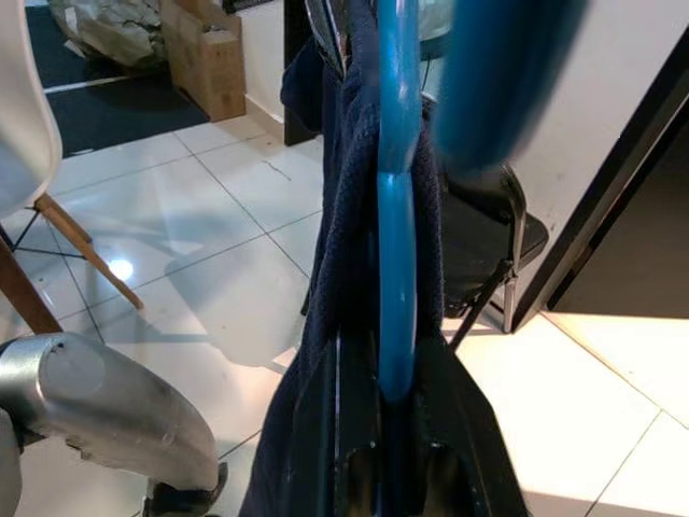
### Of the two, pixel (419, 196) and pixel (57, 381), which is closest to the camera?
pixel (419, 196)

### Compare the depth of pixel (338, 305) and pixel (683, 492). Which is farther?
pixel (683, 492)

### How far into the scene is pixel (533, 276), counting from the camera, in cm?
103.2

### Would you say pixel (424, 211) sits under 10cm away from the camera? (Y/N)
Y.

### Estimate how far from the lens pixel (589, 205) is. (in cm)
90.4

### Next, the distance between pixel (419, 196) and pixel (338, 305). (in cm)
2.6

